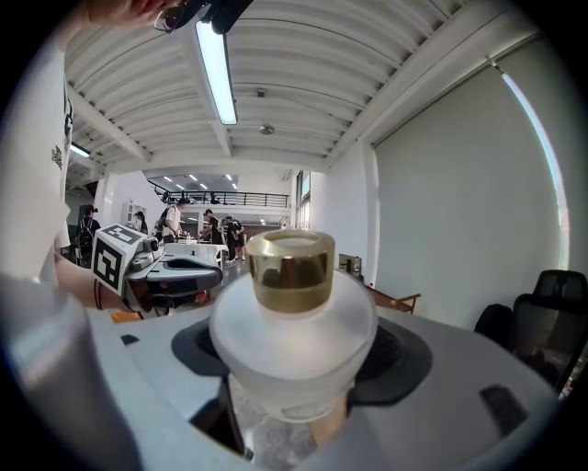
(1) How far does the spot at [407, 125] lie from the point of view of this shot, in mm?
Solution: 1077 millimetres
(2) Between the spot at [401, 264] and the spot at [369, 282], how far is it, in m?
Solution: 0.48 metres
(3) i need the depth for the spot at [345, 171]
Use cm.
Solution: 215 centimetres
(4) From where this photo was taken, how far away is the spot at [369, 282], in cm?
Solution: 162 centimetres
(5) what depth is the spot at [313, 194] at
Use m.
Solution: 3.90 metres
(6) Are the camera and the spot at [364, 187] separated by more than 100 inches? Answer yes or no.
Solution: no
